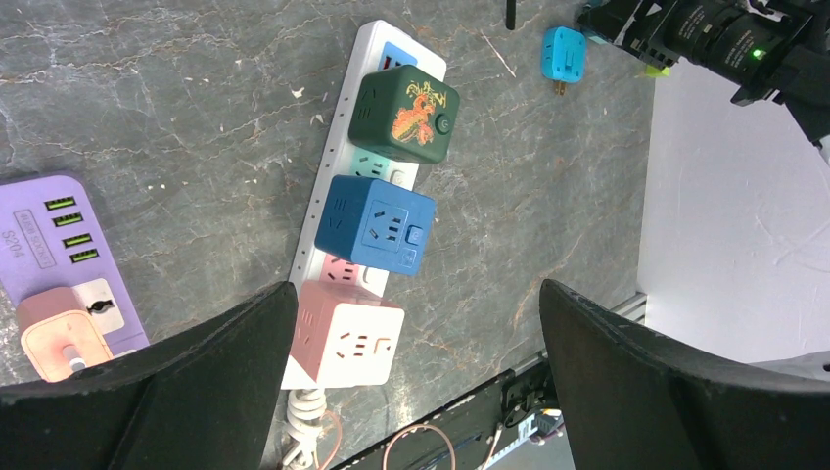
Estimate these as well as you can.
Compared to the plug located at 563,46, is the blue cube located at 376,219 more to the left or to the right in this photo? Answer: left
Would you say the plug is farther from the viewer than the blue cube located at 376,219, or closer to the viewer? Answer: farther
On screen, must the blue cube located at 376,219 move down or up to reach the plug? Answer: up
